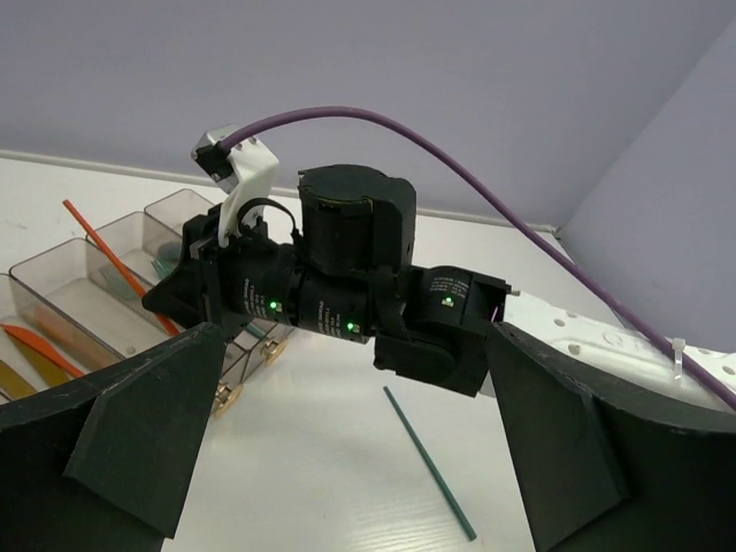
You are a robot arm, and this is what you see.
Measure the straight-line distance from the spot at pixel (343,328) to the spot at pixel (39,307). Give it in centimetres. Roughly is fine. About 31 cm
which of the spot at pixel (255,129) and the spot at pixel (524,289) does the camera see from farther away The spot at pixel (524,289)
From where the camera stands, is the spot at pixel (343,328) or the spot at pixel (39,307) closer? The spot at pixel (343,328)
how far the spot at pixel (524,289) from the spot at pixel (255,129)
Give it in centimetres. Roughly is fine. About 65 cm
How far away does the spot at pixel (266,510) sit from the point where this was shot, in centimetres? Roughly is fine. About 41 cm
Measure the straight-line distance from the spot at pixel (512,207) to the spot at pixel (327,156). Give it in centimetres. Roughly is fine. About 44 cm
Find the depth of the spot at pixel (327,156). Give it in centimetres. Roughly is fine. About 77 cm
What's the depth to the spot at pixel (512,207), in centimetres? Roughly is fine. About 98 cm
